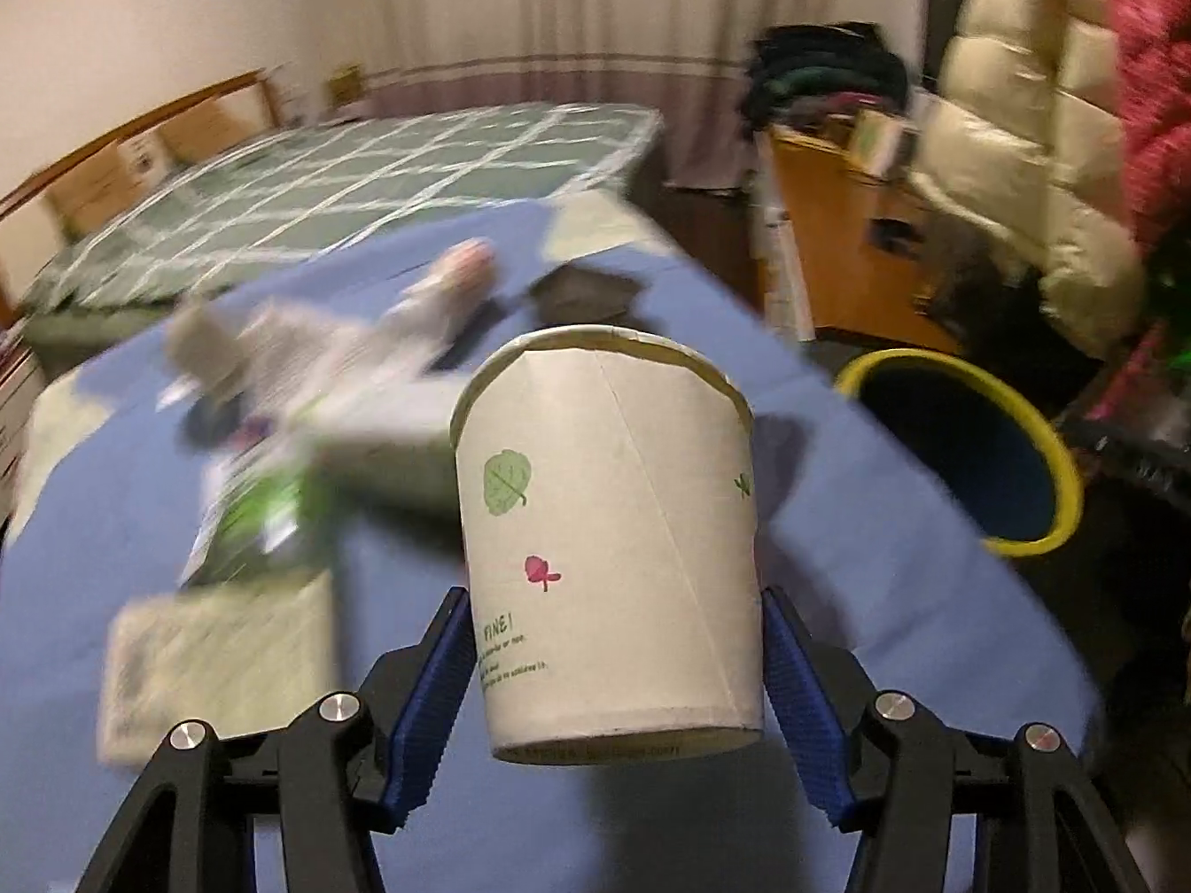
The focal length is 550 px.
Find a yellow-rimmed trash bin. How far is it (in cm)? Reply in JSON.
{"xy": [963, 450], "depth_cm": 46.3}
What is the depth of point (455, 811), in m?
0.161
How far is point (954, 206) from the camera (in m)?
0.433
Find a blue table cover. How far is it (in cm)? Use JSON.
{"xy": [524, 849], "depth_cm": 15.3}
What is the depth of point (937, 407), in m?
0.459
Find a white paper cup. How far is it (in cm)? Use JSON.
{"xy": [608, 539], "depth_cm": 9.7}
